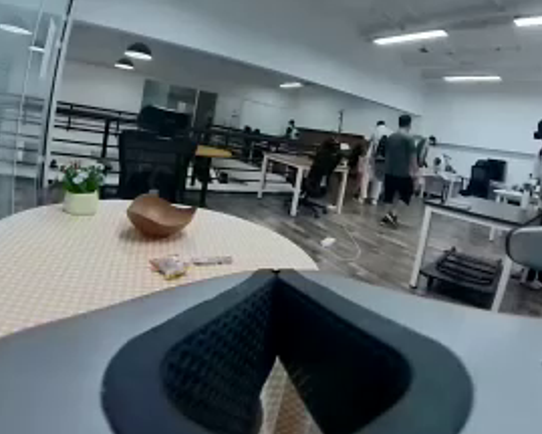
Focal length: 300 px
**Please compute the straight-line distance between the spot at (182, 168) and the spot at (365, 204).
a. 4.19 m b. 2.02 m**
a. 4.19 m

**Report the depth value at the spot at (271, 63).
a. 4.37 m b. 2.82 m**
a. 4.37 m

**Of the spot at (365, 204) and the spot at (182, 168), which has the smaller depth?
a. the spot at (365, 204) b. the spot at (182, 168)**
b. the spot at (182, 168)

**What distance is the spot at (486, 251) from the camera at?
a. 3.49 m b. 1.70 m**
a. 3.49 m

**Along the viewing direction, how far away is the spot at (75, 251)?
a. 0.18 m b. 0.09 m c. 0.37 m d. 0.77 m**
d. 0.77 m

